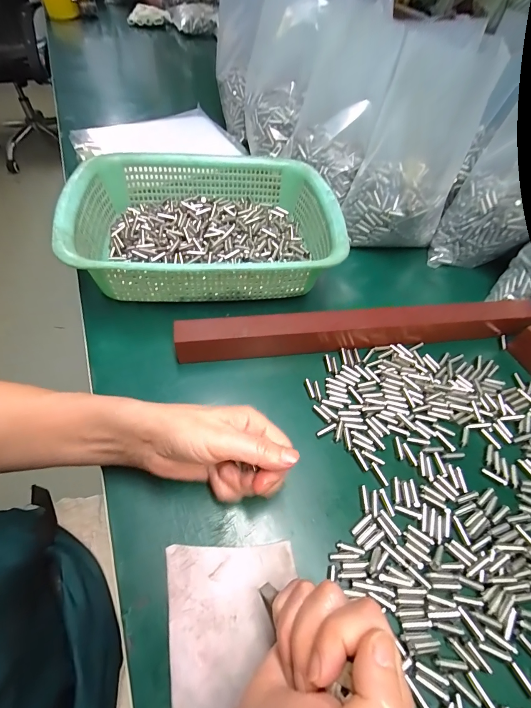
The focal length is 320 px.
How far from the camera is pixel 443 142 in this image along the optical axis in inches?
16.06

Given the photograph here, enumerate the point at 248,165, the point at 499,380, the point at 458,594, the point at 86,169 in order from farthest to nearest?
1. the point at 248,165
2. the point at 86,169
3. the point at 499,380
4. the point at 458,594

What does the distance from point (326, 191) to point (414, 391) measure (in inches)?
10.20

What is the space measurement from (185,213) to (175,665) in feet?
1.448

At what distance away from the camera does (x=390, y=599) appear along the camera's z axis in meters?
0.227

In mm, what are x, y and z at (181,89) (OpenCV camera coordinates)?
(-276, -872, 1072)

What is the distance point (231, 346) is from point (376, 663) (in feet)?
0.798

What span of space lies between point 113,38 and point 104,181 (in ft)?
3.214

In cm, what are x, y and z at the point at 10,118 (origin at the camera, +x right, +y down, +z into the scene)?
(-147.7, -136.2, 187.8)

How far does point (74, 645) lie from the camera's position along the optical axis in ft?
0.896

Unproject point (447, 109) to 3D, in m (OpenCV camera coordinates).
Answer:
(0.214, -0.288, 0.381)

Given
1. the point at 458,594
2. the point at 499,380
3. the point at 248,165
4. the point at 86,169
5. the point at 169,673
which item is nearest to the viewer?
the point at 169,673

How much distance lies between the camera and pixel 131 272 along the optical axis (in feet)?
1.019

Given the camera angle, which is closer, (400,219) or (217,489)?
(217,489)

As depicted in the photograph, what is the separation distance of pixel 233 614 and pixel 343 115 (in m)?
0.541

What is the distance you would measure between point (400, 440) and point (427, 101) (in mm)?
388

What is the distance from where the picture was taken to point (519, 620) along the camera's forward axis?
0.742 feet

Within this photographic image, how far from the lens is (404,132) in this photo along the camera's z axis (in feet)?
1.340

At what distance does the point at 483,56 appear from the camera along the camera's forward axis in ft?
1.110

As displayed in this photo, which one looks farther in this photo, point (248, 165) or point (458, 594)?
point (248, 165)

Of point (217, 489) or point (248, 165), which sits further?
point (248, 165)

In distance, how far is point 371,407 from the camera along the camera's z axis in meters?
0.313

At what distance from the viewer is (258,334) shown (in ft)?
1.039
